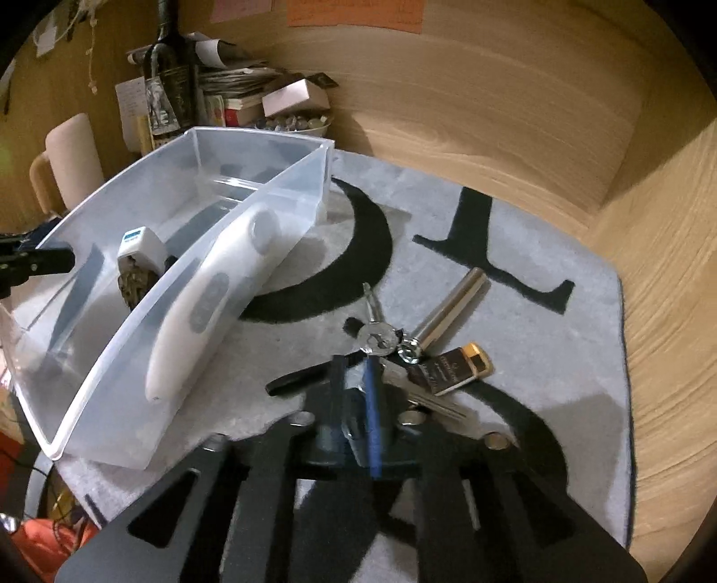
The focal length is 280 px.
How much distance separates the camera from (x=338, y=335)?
0.173 metres

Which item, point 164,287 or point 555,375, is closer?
point 164,287

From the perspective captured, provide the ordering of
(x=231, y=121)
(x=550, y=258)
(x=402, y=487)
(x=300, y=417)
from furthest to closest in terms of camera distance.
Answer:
1. (x=231, y=121)
2. (x=550, y=258)
3. (x=402, y=487)
4. (x=300, y=417)

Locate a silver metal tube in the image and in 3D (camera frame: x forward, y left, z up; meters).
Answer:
(453, 307), at (0.185, -0.071, -0.007)

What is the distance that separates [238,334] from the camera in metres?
0.164

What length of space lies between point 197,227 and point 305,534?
0.830 feet

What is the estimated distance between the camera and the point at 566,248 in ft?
0.795

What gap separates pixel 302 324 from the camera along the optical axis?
0.175 meters

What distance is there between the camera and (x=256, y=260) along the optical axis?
0.177 m

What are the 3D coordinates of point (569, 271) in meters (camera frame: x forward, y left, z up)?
(0.229, -0.233, 0.029)

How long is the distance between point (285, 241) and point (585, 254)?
1.056 feet

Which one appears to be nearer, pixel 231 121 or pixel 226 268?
pixel 226 268

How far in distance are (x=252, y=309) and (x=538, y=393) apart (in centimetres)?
20.7

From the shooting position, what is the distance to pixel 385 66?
278 mm

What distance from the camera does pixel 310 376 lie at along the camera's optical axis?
15.2 cm

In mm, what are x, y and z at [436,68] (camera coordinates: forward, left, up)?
(257, -110, 298)

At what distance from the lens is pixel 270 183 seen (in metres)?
0.146

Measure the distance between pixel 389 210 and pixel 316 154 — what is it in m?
0.108

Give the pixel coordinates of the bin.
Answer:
(112,372)
